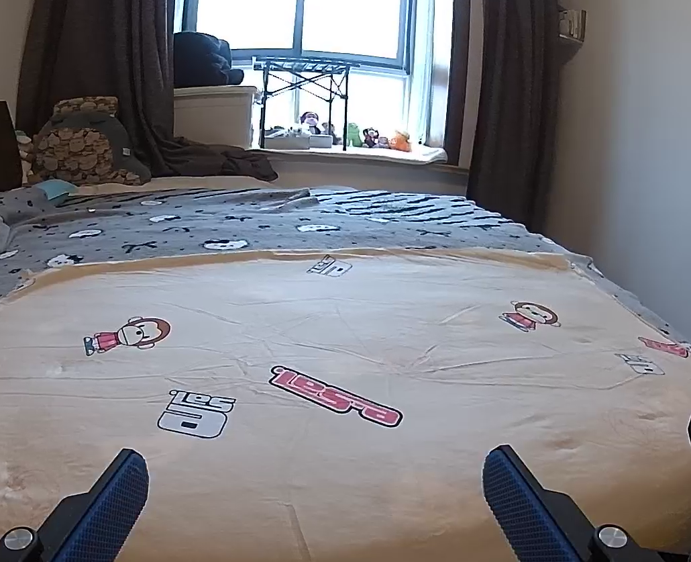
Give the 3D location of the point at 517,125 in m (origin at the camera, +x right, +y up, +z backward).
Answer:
(0.829, 0.766, -1.784)

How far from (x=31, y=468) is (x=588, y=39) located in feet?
7.98

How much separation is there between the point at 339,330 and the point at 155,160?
1.51 meters

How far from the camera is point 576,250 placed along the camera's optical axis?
1.80 m

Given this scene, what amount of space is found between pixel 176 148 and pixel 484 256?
4.696 ft

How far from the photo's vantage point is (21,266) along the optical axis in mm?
693

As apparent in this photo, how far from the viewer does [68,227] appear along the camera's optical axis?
94.2cm

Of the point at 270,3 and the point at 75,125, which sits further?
the point at 270,3

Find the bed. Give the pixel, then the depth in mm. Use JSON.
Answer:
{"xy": [318, 440], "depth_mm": 342}

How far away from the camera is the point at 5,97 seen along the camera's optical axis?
4.066 ft

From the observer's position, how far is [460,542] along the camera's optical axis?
0.26 metres

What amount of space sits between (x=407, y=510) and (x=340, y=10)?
2.81 metres

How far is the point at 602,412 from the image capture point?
1.280 ft

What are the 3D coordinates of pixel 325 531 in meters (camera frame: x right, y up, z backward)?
(-0.013, -0.180, -0.260)

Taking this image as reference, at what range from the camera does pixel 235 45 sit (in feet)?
7.34

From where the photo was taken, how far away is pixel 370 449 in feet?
1.10

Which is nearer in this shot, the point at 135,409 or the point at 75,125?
the point at 135,409

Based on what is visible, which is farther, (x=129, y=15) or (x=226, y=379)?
(x=129, y=15)
